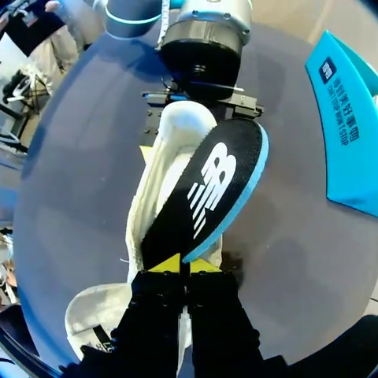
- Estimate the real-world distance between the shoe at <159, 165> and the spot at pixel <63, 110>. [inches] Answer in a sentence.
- The distance from the shoe at <159, 165> to the spot at pixel <63, 110> is 13 inches.
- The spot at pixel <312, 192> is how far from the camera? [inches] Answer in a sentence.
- From the viewpoint of this photo, the spot at pixel <312, 192> is 8 inches away.
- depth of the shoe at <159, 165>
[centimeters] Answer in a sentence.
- Measured from the camera, the shoe at <159, 165> is 14 centimeters away.
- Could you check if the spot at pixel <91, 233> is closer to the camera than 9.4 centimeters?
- no
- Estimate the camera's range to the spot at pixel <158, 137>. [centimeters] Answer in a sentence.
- The spot at pixel <158, 137> appears at a camera distance of 14 centimeters.
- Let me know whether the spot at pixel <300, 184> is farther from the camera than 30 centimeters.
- no
